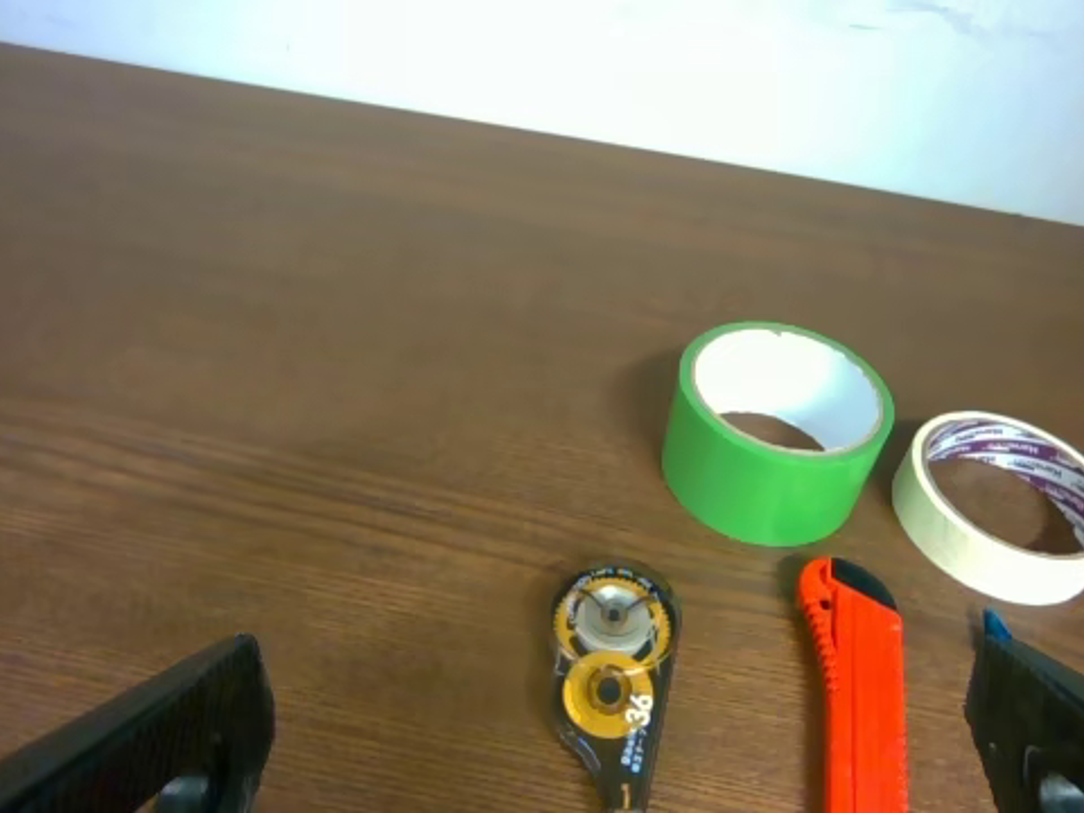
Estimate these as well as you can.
Before I do anything, I need to know how wide the green tape roll @ x=771, y=493 is.
[a] 169 mm [b] 359 mm [c] 38 mm [d] 80 mm
d
Report the depth value at the orange utility knife.
[a] 165 mm [b] 267 mm [c] 102 mm [d] 63 mm
b
